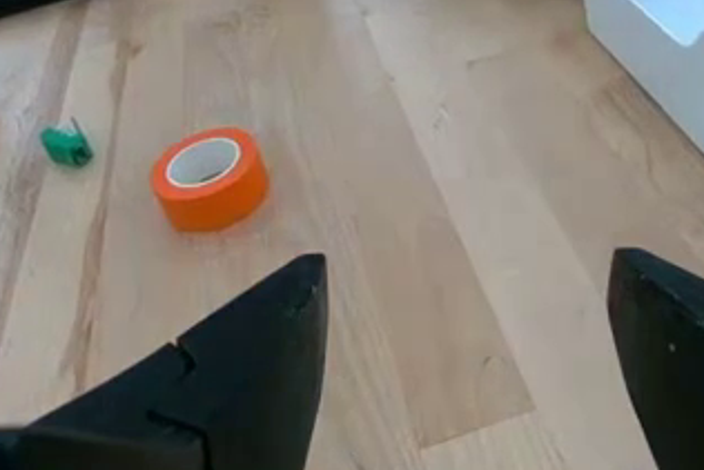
the orange tape roll at (208, 172) width (real)	2 inches
